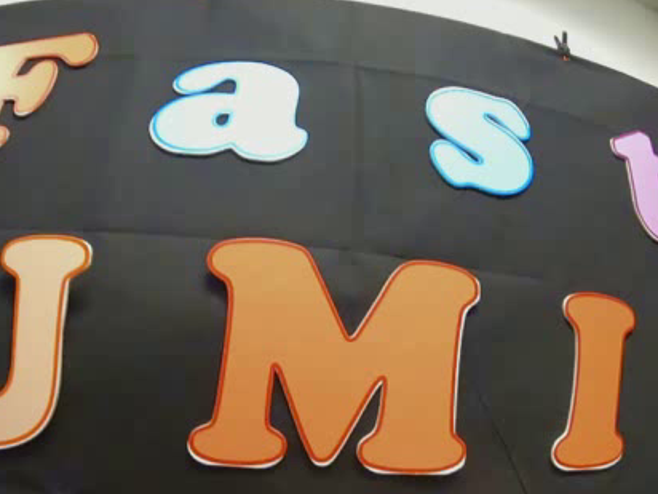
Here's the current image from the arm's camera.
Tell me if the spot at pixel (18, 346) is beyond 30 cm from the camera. Yes
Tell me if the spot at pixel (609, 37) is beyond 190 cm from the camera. No
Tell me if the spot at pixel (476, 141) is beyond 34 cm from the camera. Yes
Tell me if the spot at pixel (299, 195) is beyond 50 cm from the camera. Yes
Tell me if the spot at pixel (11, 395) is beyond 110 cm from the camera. No
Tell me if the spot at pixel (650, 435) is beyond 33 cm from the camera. Yes
